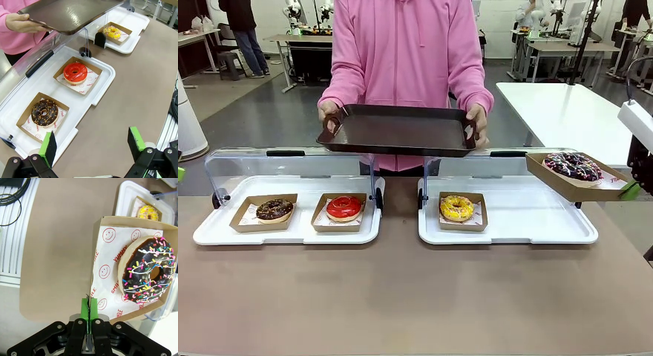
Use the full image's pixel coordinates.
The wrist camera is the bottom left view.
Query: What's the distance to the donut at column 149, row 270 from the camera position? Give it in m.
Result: 0.157 metres
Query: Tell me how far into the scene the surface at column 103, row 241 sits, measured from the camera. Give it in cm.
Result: 16.0 centimetres
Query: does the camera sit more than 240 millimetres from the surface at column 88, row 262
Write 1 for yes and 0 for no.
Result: 1
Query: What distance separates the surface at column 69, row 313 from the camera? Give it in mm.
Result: 454 millimetres
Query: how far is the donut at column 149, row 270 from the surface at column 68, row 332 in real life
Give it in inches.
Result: 4.8 inches
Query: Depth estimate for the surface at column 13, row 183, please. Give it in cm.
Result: 39.4 centimetres
